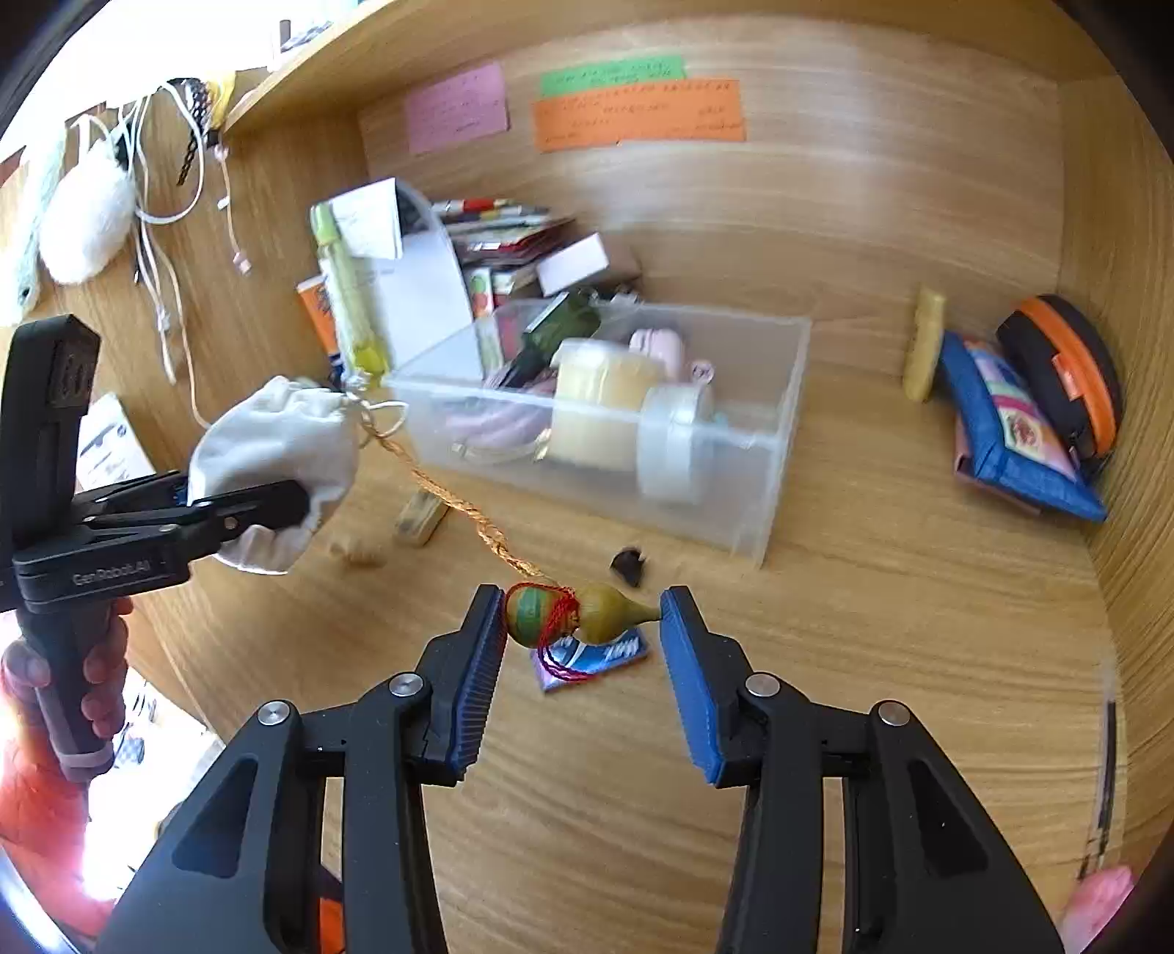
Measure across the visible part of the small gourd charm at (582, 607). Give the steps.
Real span ~ 1.5 cm
Opposite edges: (582, 585), (582, 642)
Apparent span = 642 - 585 = 57 px
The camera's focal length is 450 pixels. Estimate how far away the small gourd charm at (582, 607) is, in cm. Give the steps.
Depth = focal length * real span / apparent span = 450 * 1.5 / 57 = 11.8 cm
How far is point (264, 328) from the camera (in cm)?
39.9
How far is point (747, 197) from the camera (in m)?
0.323
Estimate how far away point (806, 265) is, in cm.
33.8
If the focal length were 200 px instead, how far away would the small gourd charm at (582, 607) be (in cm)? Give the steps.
Depth = focal length * real span / apparent span = 200 * 1.5 / 57 = 5.3 cm
